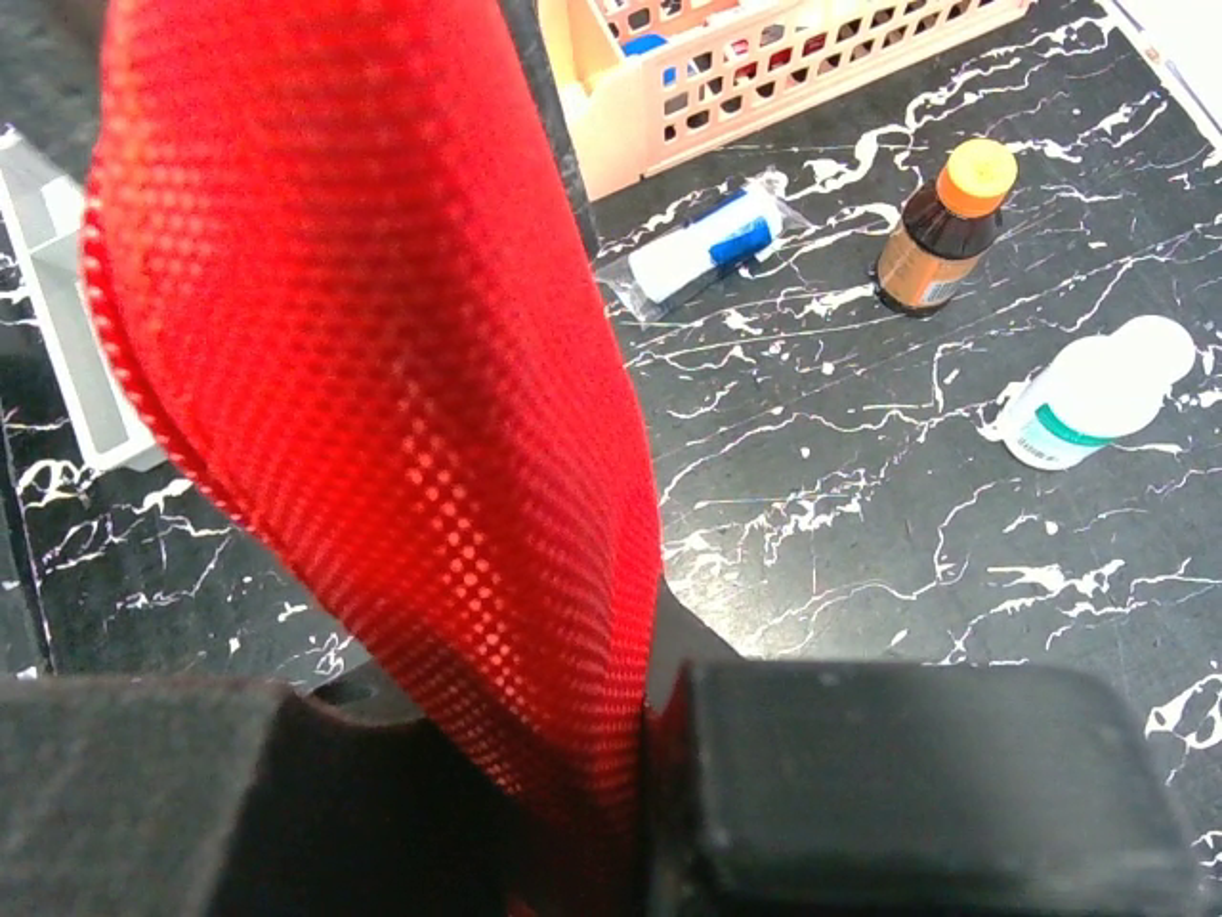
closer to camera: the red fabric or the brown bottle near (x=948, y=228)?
The red fabric is closer to the camera.
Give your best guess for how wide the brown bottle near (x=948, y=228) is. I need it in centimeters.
Roughly 4.1 cm.
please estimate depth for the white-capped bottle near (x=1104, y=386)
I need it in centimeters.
Roughly 30.7 cm from the viewpoint.
